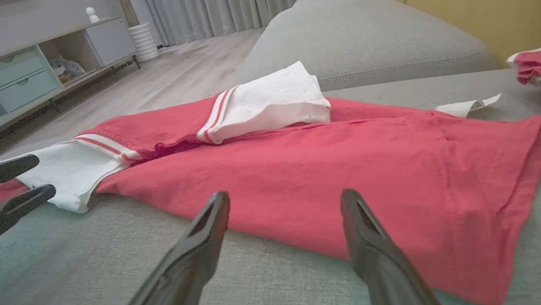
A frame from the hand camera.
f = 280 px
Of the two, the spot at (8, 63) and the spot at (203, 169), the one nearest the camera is the spot at (203, 169).
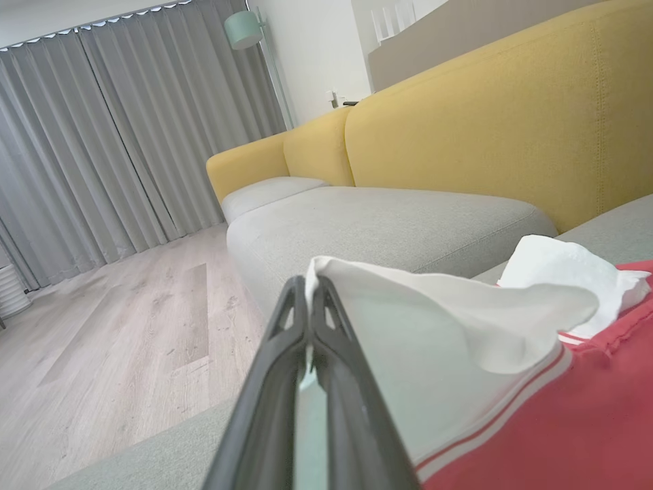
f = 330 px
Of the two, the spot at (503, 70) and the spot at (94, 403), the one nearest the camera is the spot at (503, 70).
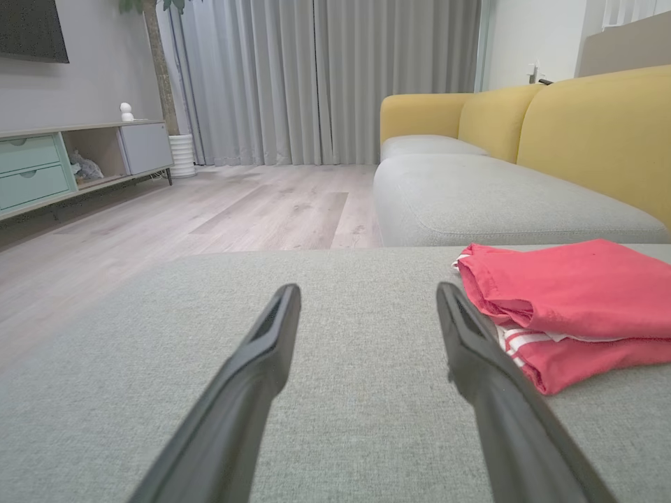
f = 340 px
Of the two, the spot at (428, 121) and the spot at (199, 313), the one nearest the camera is the spot at (199, 313).
